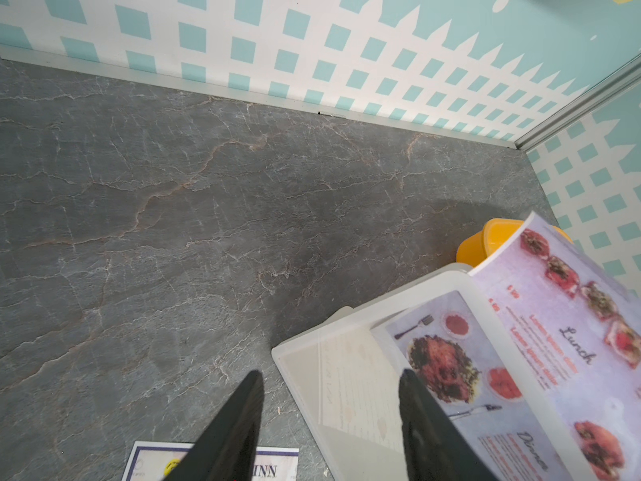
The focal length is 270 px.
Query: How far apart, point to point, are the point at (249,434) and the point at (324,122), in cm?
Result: 41.2 centimeters
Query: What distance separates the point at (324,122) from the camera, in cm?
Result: Approximately 42.3 centimeters.
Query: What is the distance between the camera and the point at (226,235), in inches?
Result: 12.1 inches from the camera.
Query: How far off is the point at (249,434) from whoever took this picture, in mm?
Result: 84 millimeters from the camera.
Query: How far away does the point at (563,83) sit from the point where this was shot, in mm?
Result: It's 530 millimeters away.
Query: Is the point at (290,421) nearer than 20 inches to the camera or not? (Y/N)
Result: Y
